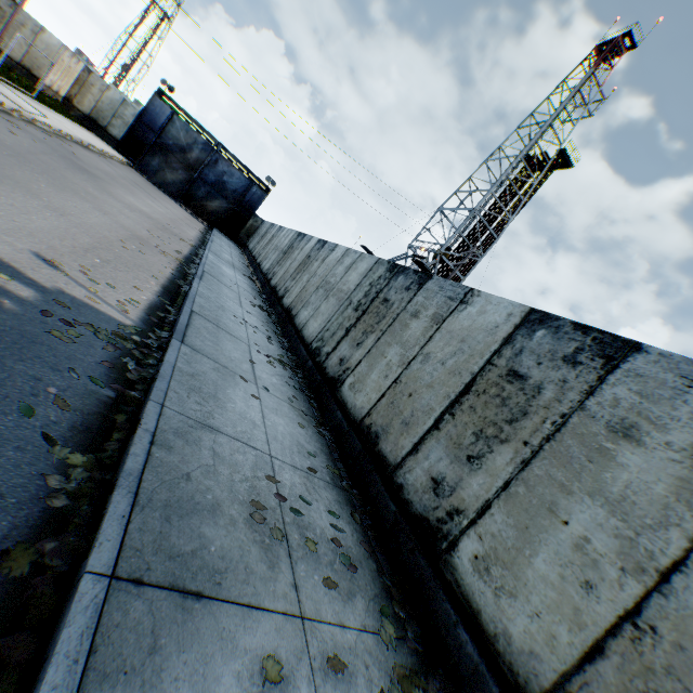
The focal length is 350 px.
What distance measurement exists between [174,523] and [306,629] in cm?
120

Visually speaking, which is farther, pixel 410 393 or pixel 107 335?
pixel 410 393

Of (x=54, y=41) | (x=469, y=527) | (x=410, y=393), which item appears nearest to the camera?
(x=469, y=527)

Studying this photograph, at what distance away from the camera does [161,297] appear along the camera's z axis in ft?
22.4

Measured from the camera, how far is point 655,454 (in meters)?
2.77

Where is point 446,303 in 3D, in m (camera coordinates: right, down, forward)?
(1.66, -0.71, 5.76)

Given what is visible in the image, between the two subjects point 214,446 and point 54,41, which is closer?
point 214,446

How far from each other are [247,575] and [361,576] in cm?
137

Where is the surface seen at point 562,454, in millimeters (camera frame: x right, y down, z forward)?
(2031, 1013, 3258)

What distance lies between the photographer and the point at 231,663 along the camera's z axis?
1.93m

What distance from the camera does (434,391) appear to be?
192 inches

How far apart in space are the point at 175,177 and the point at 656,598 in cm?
3643

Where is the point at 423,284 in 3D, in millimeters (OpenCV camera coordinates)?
(1472, -1183, 6586)

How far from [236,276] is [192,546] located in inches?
539

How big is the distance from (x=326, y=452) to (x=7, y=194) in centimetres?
687

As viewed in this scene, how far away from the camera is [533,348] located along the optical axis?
410 cm

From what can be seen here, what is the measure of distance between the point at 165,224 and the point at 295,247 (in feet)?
18.3

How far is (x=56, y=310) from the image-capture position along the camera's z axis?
401 centimetres

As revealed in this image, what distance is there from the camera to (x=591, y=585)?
8.61 feet

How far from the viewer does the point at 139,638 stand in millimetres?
1736

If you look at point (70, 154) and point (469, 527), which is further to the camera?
point (70, 154)

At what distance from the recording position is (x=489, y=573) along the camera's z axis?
3160 millimetres

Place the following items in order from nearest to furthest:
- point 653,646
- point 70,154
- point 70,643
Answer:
1. point 70,643
2. point 653,646
3. point 70,154
